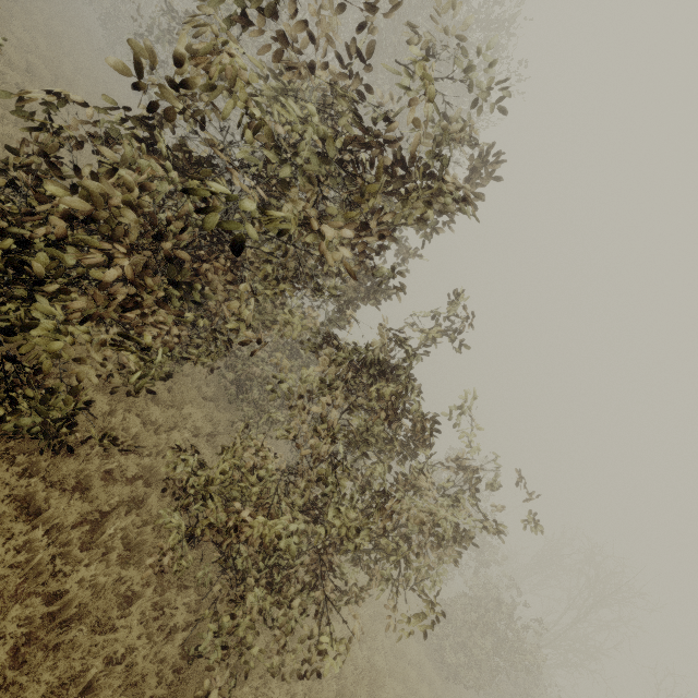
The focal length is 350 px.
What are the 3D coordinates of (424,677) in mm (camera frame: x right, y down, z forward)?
(2757, 11961, 12695)

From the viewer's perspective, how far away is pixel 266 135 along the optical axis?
2.78m

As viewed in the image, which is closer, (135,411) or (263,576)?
(263,576)

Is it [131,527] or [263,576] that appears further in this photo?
[131,527]

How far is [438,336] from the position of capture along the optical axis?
176 inches

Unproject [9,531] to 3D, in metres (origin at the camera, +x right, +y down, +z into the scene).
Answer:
(-4.17, 2.24, 4.28)

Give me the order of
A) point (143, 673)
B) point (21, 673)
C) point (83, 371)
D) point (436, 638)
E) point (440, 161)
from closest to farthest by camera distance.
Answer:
point (440, 161), point (83, 371), point (21, 673), point (143, 673), point (436, 638)

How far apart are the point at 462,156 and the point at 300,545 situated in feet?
58.6

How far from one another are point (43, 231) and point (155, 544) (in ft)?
16.7

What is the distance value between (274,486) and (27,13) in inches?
971

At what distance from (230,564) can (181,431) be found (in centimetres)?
424

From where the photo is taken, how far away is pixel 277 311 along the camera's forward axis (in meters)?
6.70

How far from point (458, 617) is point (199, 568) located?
548 inches

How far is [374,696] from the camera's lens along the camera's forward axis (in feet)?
29.1

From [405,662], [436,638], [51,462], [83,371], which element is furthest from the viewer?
[436,638]

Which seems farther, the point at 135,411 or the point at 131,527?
the point at 135,411

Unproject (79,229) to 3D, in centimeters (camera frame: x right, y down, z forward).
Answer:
(-236, -104, 305)

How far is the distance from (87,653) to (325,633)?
277 centimetres

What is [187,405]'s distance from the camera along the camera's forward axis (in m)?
9.03

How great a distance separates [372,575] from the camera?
5789 mm

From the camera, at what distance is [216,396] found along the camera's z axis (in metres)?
11.0

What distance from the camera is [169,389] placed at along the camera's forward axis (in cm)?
925

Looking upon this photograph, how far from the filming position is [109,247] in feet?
8.36
